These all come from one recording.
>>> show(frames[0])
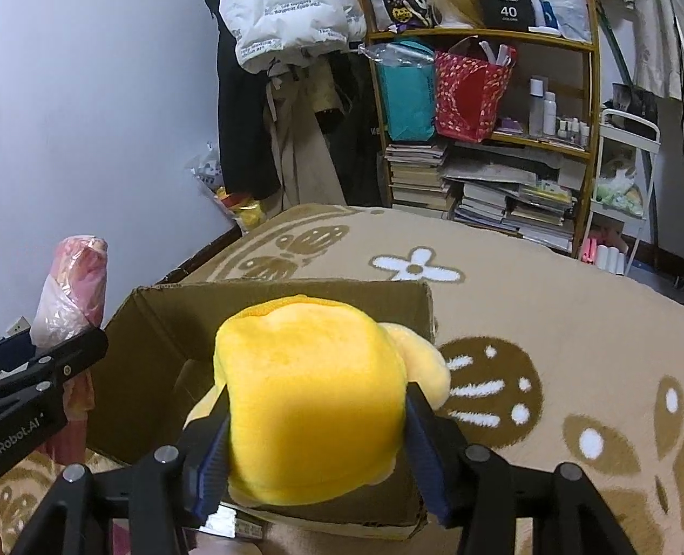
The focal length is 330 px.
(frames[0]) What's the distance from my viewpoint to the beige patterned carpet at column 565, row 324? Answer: 0.296 m
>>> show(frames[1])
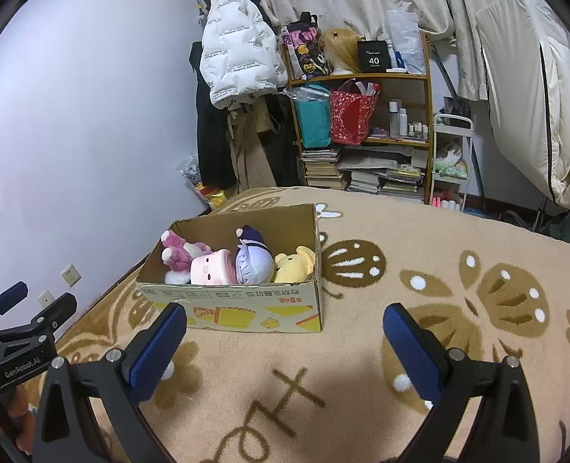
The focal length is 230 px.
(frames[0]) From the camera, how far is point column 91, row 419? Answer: 0.187 m
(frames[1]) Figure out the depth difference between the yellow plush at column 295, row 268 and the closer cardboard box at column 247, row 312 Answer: 0.059 m
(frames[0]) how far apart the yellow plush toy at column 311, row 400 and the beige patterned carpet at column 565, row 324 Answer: 0.322 m
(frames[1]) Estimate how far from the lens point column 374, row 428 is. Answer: 0.170 m
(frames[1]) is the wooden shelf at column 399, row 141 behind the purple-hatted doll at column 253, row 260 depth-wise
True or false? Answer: true
